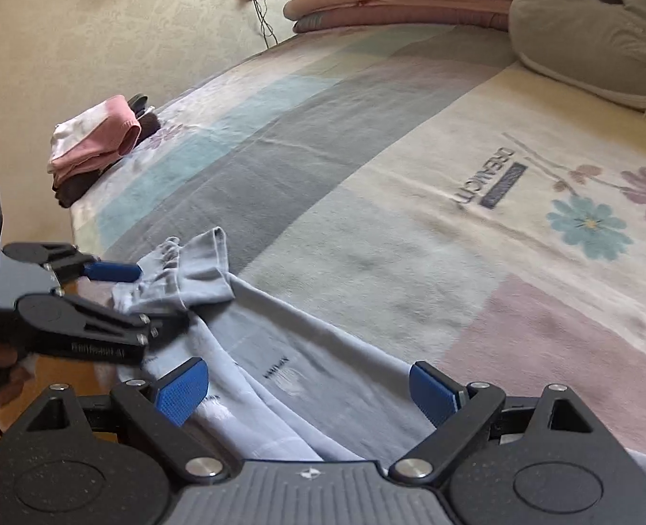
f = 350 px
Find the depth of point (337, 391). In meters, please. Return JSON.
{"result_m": 0.194}
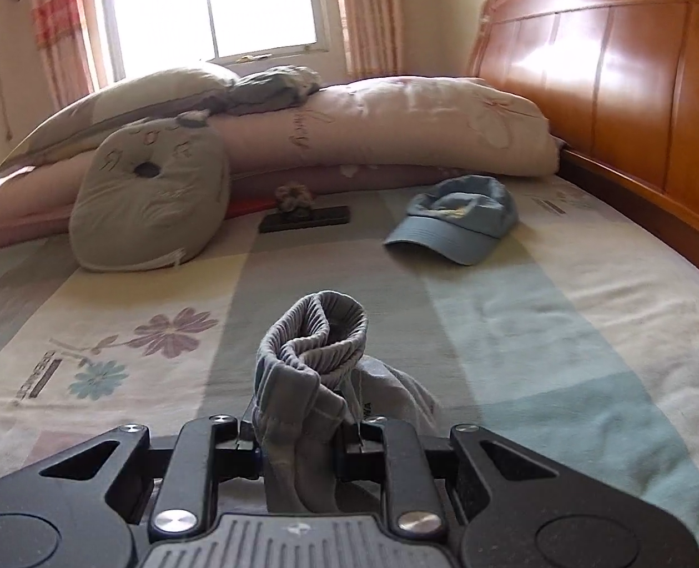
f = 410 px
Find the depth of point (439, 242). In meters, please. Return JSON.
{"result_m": 0.549}
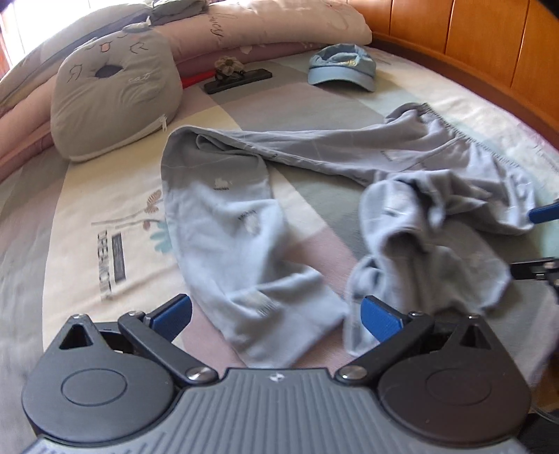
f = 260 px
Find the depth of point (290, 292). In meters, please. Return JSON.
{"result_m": 0.202}
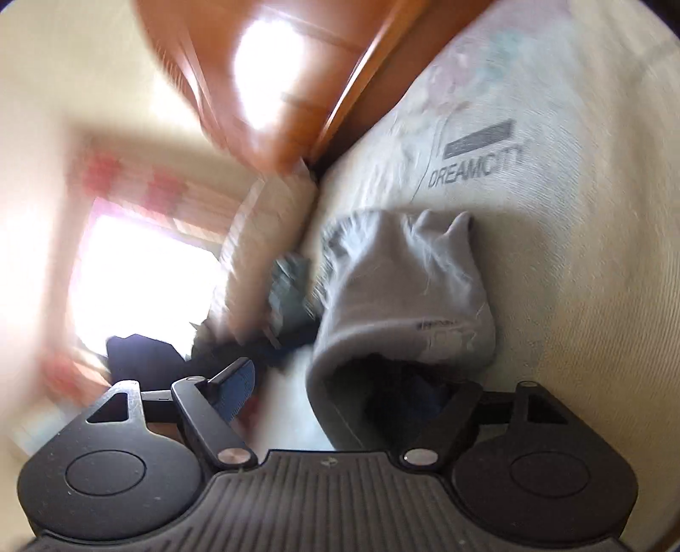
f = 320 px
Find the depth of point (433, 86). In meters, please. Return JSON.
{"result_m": 0.263}
